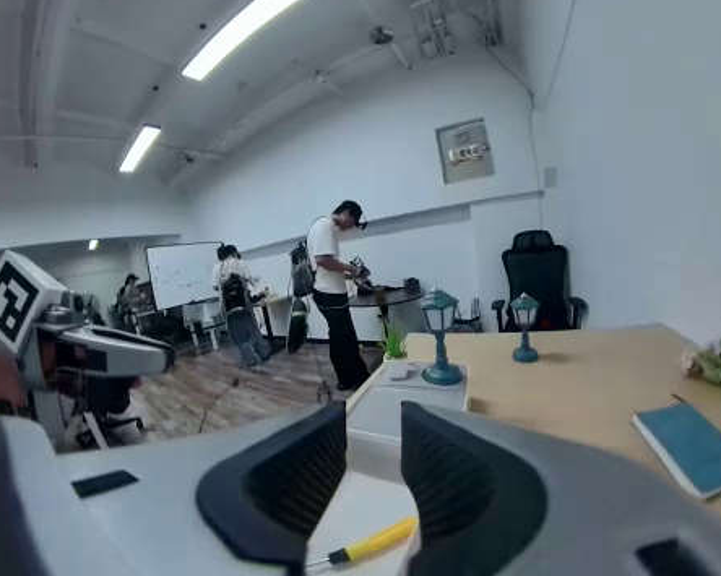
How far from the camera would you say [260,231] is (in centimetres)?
331.5

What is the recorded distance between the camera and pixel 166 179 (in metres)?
3.790

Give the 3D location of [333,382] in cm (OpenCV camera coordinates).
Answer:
(-25.3, 88.0, 220.0)

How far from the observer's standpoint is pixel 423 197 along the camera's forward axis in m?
2.197

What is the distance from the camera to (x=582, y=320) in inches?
53.77

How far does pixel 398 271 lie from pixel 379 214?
62.6 centimetres

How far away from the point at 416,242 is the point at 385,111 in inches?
56.07

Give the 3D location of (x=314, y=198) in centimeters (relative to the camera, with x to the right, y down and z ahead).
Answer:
(-55.3, -105.8, 277.8)

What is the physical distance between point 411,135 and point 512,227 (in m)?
1.301

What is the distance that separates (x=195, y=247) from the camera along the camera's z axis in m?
3.358

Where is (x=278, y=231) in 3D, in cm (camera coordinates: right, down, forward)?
(-109.9, -75.6, 314.1)

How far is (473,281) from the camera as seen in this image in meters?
2.182

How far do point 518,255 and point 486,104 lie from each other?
1.411m

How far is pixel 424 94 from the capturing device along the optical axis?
1.973 metres

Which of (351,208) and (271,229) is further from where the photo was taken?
(271,229)

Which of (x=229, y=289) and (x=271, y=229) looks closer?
(x=229, y=289)

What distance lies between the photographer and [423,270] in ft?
7.913

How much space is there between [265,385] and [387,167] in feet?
8.256

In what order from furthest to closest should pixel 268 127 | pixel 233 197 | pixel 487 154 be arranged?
pixel 233 197 → pixel 268 127 → pixel 487 154

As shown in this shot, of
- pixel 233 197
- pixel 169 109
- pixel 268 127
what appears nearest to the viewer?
pixel 169 109

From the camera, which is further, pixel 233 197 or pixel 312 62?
pixel 233 197

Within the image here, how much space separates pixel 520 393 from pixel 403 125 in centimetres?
249.6

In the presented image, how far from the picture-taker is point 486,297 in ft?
6.855
